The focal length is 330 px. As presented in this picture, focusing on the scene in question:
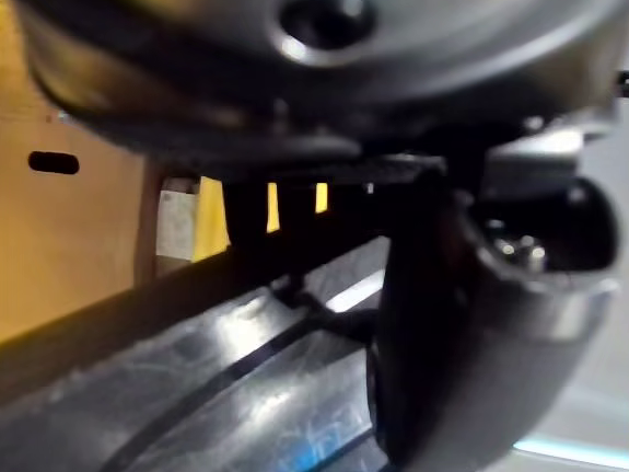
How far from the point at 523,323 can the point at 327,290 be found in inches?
1.89

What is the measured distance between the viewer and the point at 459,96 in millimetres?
43

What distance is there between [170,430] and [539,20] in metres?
0.095

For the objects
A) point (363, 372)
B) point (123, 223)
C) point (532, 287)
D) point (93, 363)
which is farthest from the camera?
point (123, 223)

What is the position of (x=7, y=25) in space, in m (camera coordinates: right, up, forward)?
(-0.412, 0.282, 0.448)

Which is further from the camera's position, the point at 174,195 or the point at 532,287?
the point at 174,195

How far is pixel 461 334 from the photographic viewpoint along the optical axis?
1.78 inches

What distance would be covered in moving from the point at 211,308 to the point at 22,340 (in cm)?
4.0

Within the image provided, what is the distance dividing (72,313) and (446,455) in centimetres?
8.3

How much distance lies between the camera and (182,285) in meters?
0.077

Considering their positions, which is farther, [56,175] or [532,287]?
[56,175]

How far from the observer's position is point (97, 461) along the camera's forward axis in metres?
0.066

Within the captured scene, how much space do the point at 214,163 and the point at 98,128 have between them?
20mm

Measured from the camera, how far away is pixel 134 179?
1.444 feet

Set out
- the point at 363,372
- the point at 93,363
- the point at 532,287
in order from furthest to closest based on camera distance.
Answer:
the point at 363,372
the point at 93,363
the point at 532,287

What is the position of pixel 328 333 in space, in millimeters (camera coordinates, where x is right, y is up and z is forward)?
(4, -26, 84)

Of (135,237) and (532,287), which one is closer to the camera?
(532,287)

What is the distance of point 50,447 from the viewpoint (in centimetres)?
6.2

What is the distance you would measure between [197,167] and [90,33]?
0.078ft

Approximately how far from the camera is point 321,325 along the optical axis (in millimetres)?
83

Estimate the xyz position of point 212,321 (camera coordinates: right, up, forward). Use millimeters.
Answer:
(-21, -18, 70)

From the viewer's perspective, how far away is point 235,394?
76 millimetres

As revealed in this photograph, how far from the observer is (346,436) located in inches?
3.54
